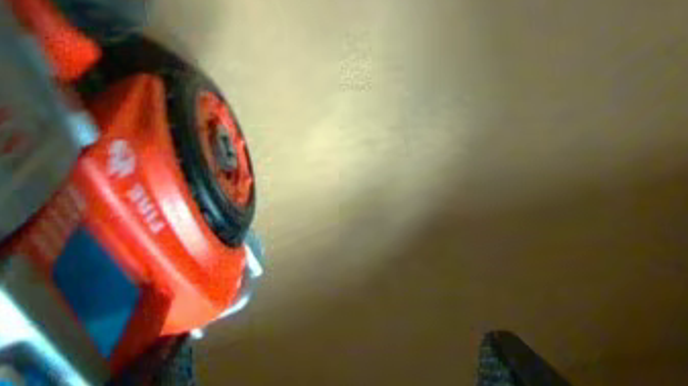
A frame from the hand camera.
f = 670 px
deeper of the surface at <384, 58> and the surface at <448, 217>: the surface at <448, 217>
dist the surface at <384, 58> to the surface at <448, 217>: 4.4 cm
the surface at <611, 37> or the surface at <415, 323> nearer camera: the surface at <611, 37>
